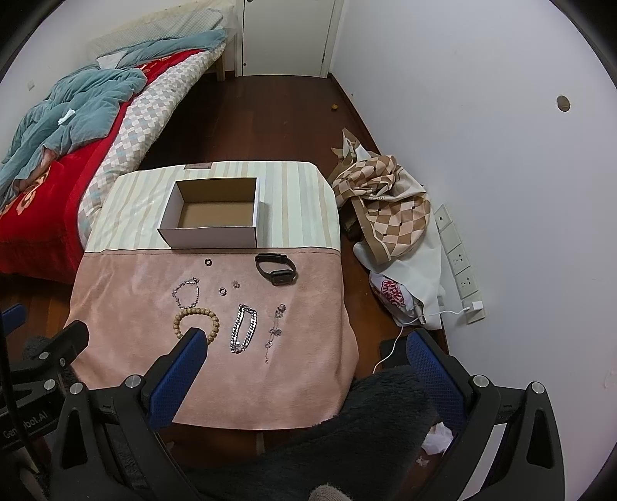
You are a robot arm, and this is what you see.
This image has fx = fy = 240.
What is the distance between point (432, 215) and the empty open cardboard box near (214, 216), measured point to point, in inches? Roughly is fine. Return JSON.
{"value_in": 30}

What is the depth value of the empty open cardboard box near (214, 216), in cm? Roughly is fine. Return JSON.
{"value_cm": 45}

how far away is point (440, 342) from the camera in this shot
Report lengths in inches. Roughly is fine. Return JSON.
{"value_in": 31}

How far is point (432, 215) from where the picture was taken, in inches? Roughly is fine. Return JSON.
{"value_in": 32}

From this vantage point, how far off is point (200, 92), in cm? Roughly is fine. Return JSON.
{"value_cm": 152}

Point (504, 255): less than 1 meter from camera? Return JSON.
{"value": true}

